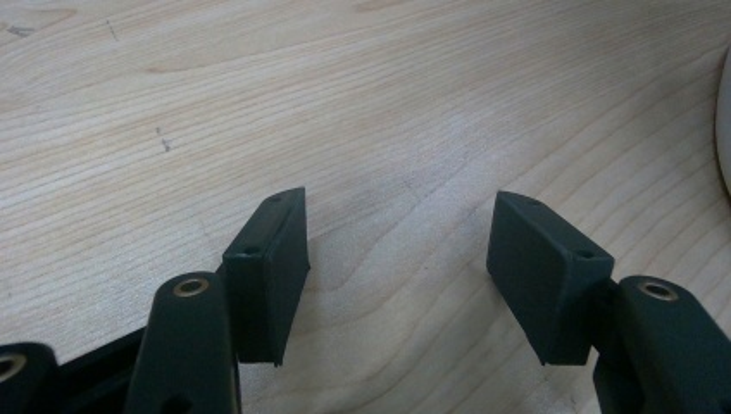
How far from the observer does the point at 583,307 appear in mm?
71

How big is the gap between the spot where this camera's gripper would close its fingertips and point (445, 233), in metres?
0.016

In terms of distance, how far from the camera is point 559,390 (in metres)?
0.096

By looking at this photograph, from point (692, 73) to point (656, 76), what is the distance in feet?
0.057

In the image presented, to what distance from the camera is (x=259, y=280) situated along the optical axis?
2.70 inches

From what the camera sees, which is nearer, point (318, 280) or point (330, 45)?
point (318, 280)

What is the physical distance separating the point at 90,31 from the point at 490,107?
0.541 ft

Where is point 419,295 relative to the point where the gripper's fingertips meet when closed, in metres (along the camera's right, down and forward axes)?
(0.006, 0.018, -0.007)

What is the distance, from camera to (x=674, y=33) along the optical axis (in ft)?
0.566

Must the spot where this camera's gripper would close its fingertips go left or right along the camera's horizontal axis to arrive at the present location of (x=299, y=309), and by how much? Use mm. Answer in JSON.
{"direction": "left", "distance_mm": 28}

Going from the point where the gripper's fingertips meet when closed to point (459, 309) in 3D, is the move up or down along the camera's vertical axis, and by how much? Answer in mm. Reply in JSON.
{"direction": "down", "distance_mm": 21}

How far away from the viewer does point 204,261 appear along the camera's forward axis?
0.108m

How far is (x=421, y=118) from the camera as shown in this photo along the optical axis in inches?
5.49

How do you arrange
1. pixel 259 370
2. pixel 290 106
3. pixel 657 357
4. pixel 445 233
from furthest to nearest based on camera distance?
pixel 290 106, pixel 445 233, pixel 259 370, pixel 657 357

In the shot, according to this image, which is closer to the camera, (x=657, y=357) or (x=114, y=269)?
(x=657, y=357)

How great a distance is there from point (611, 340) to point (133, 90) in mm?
163

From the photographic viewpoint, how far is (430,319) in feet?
0.340

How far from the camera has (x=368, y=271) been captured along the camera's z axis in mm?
109

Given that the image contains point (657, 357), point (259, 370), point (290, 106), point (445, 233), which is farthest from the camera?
point (290, 106)

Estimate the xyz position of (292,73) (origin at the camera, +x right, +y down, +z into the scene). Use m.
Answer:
(-0.029, -0.053, 0.147)

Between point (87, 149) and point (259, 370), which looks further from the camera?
point (87, 149)

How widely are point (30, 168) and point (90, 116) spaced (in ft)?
0.082

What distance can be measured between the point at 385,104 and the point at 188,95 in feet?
0.241

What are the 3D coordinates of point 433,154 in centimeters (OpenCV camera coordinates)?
(2.4, -1.9, 13.1)

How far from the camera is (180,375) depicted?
0.162ft

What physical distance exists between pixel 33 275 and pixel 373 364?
0.097 metres

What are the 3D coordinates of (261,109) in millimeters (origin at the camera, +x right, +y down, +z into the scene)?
(-38, -36, 137)
